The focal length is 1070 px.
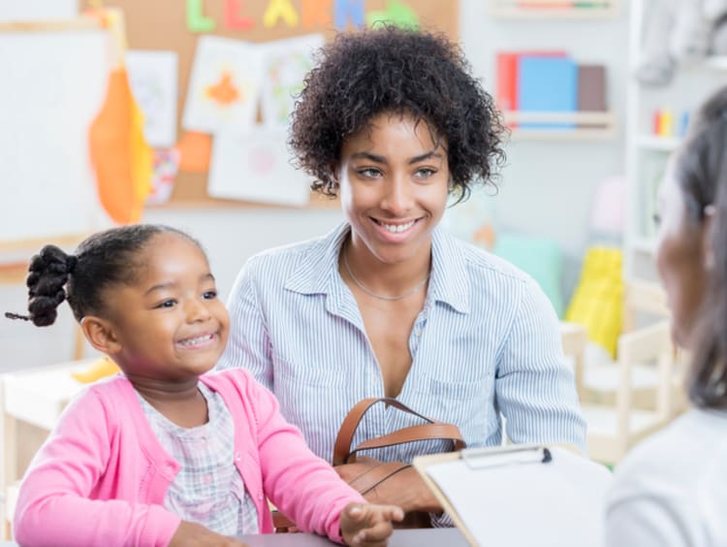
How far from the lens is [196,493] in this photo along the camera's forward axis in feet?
4.01

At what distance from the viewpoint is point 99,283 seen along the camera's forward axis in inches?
50.3

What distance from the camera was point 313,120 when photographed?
1.74 m

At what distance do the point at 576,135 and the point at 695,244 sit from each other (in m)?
3.37

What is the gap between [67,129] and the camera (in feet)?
10.3

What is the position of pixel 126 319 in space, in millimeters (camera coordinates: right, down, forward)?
(-277, 54, 1249)

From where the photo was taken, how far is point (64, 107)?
3.13 meters

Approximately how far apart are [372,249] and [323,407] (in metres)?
0.25

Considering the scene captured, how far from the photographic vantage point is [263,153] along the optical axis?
3.88 m

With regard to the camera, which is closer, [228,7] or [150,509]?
[150,509]

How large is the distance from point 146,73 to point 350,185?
89.9 inches

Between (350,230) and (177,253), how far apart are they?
0.53 m

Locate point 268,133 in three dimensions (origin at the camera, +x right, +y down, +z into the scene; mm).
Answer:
(-341, -505, 3859)

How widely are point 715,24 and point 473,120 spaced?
214cm

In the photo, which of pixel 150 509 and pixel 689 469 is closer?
pixel 689 469

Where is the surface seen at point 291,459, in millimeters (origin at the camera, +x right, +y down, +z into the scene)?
(-86, 222, 1276)

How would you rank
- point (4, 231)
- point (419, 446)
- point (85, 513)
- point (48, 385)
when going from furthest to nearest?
point (4, 231)
point (48, 385)
point (419, 446)
point (85, 513)

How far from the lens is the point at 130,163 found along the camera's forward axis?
312 centimetres

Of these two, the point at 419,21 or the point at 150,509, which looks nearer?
the point at 150,509

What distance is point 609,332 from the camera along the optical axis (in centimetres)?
398

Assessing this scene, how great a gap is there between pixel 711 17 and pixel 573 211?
97 cm

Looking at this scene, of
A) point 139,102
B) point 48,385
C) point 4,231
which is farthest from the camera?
point 139,102

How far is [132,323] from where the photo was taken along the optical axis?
124 cm
